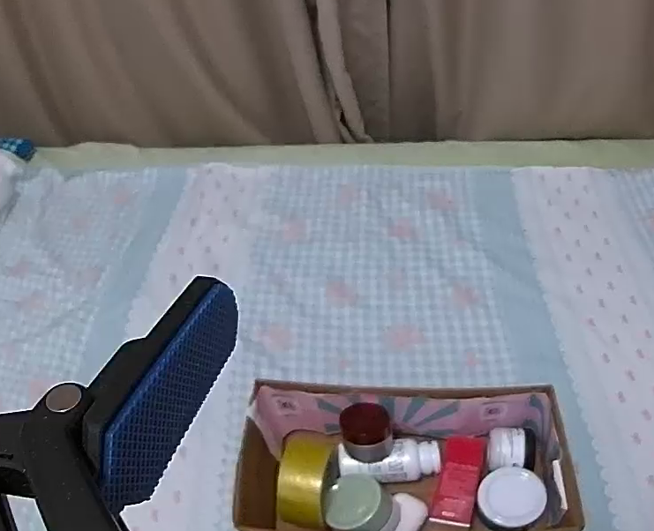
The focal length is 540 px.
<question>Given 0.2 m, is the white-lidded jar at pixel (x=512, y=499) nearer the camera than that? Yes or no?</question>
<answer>no</answer>
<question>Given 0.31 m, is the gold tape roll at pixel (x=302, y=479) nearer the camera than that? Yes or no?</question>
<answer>no</answer>
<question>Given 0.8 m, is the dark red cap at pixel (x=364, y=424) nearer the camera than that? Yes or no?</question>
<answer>yes</answer>
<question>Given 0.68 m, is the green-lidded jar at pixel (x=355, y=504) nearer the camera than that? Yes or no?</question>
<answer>yes</answer>
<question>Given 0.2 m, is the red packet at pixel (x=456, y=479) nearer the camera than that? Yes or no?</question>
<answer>no</answer>
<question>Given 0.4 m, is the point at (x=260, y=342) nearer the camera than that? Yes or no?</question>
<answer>no</answer>
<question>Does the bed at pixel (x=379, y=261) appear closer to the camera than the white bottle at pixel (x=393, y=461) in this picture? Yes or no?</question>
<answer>no</answer>
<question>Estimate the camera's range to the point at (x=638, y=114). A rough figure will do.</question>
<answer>0.89 m</answer>
